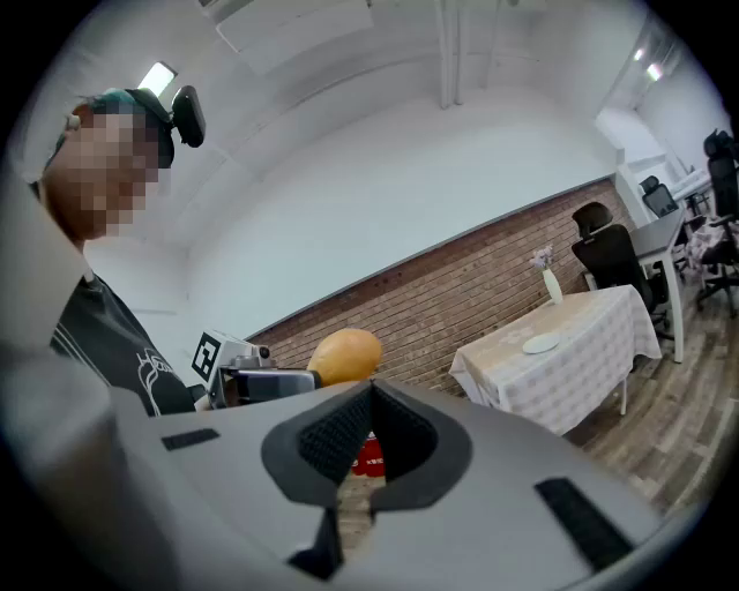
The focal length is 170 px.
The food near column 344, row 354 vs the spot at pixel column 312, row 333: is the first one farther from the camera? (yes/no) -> no
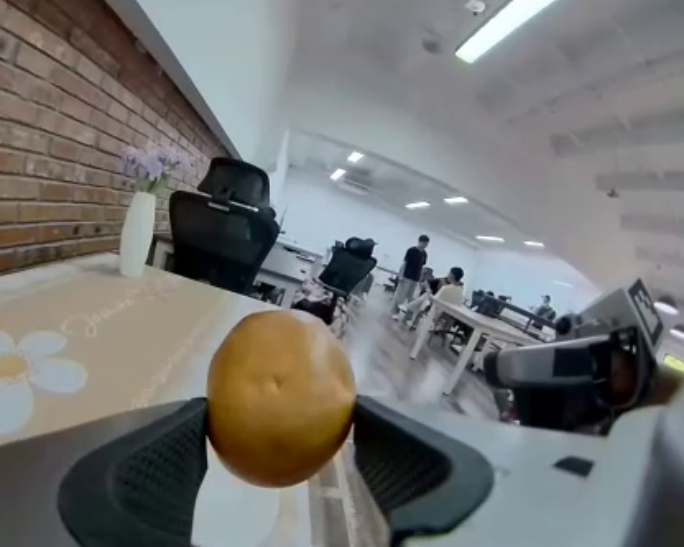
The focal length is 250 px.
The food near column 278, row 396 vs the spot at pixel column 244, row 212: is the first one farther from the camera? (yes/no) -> no
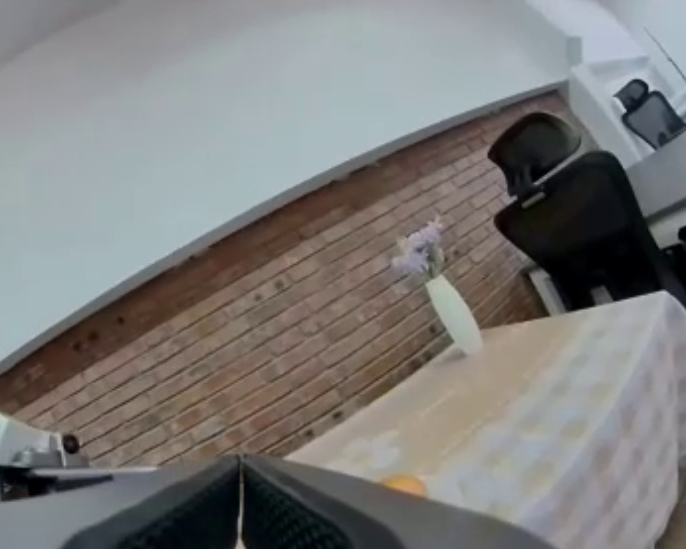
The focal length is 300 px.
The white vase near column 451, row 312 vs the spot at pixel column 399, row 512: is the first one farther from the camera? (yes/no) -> yes
